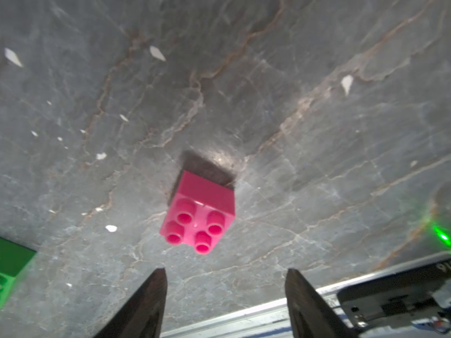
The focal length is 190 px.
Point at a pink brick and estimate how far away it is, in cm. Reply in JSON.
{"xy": [200, 217], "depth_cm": 9.7}
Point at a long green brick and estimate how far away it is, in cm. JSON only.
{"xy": [4, 263], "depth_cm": 13.2}
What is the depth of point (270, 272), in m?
0.16
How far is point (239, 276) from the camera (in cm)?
16.3
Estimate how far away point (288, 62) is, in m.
0.08
